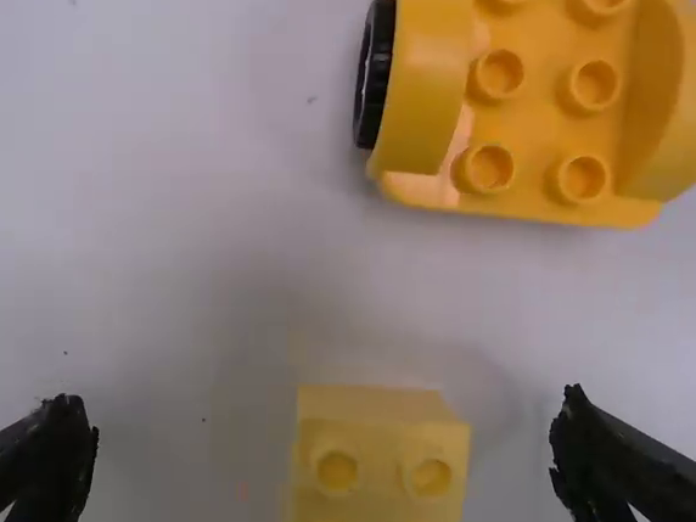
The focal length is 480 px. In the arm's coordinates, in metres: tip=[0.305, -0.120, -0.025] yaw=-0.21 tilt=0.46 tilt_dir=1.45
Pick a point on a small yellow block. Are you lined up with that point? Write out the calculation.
Small yellow block: pixel (379, 449)
Going straight down, the gripper lands at: (319, 425)
Gap right in the picture ≈ 0.010 m
Gap up in the picture ≈ -0.001 m
Picture right, in the arm's axes = (cos(yaw), sin(yaw)) = (cos(-0.21), sin(-0.21)) = (0.978, -0.208)
Picture up, in the arm's axes = (-sin(yaw), cos(yaw)) = (0.208, 0.978)
Move = gap right × picture right + gap up × picture up = 0.010 × (0.978, -0.208) + (-0.001) × (0.208, 0.978) = (0.010, -0.003) m
Goal = tip + move = (0.305, -0.120) + (0.010, -0.003) = (0.315, -0.123) m
Distance to move = √(0.010² + (-0.003)²) = 0.010 m
Lined up (within 0.02 m)? 0.010 < 0.02, so yes
